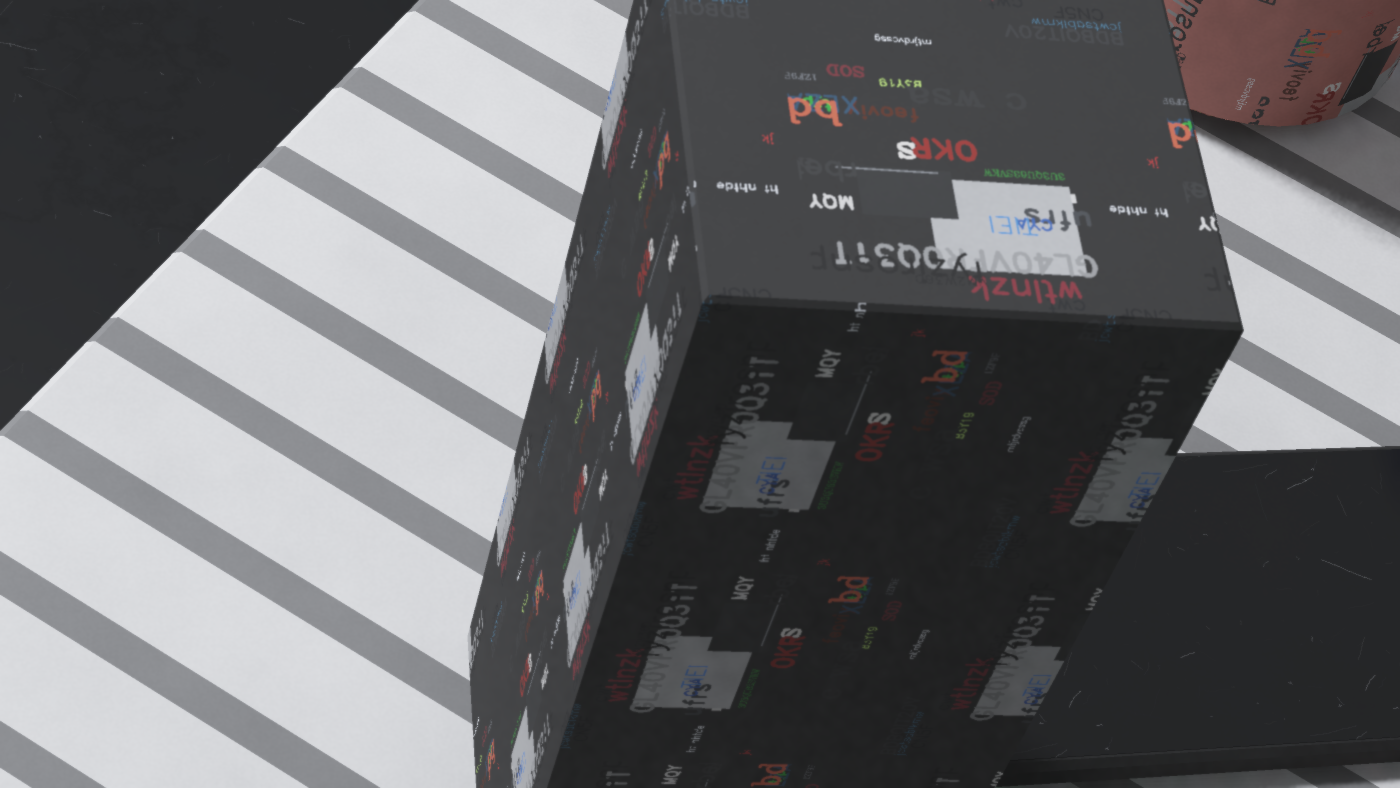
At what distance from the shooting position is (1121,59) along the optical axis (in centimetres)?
45.1

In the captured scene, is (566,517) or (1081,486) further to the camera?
(566,517)

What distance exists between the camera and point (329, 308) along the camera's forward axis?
0.646 meters

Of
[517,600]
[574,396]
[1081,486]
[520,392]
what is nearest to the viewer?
[1081,486]

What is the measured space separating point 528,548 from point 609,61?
19.4 centimetres

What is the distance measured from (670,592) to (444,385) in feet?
0.603

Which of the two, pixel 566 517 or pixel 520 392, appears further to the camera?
pixel 520 392

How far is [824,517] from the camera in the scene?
0.453 m

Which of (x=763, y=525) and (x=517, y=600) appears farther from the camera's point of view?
(x=517, y=600)

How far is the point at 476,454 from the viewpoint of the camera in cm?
63.1

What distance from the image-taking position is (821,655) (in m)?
0.484

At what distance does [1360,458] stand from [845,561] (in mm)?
235

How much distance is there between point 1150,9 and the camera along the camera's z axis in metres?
0.459

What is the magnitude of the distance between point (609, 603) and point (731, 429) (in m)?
0.046

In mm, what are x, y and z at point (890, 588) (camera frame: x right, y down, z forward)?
(28, 29, 470)

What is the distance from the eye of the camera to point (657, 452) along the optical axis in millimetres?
436

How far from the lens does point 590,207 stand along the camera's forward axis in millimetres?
494

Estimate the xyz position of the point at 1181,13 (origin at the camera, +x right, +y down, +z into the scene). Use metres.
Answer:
(0.108, -0.085, 0.704)

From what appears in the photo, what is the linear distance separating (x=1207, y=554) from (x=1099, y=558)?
17.9 cm

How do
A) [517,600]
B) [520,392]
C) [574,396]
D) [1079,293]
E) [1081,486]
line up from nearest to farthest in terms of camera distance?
[1079,293]
[1081,486]
[574,396]
[517,600]
[520,392]

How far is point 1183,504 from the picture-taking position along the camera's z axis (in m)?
0.649

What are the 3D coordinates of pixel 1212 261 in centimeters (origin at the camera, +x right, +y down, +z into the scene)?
(7.0, -1.8, 43.1)

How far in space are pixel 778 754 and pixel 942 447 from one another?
0.086 metres
